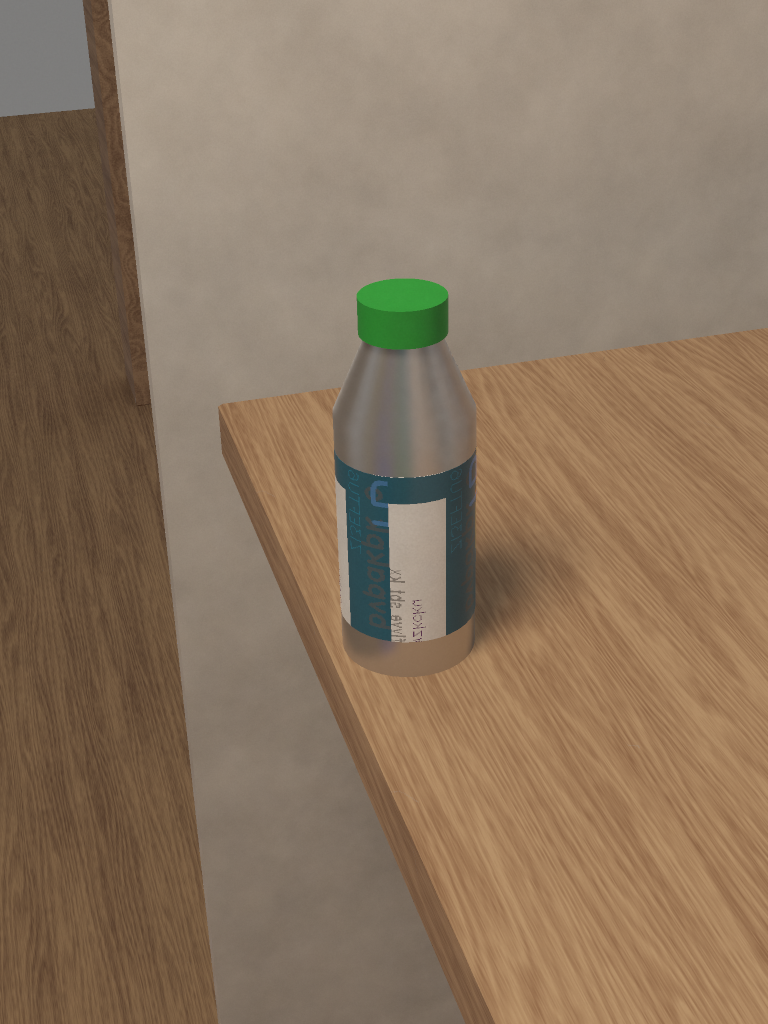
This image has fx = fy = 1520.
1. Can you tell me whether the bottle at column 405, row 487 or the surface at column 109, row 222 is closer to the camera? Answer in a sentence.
The bottle at column 405, row 487 is the nearer one.
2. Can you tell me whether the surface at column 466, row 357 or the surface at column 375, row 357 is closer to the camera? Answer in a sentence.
The surface at column 375, row 357 is the nearer one.
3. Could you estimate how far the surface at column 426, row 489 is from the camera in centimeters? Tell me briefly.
Roughly 50.3 cm from the viewpoint.
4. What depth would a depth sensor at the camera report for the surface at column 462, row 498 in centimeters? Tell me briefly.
Maybe 51.4 cm.
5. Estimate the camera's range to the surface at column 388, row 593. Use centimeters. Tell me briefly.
About 52.3 cm from the camera.
